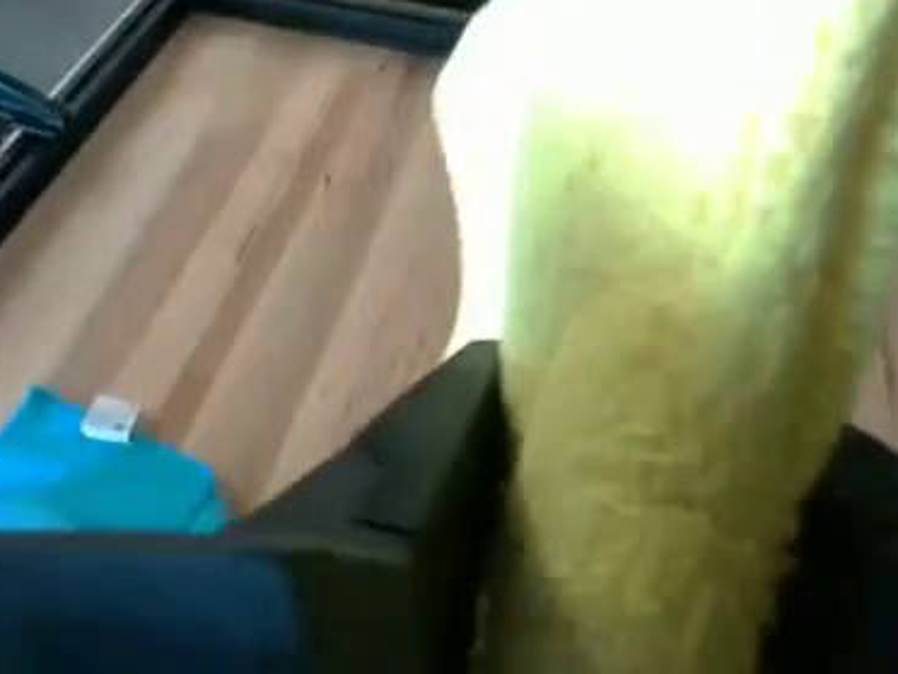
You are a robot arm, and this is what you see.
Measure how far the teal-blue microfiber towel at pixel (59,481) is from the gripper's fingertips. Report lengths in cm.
Approximately 31.1 cm.
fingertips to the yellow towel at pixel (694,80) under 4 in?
Yes.
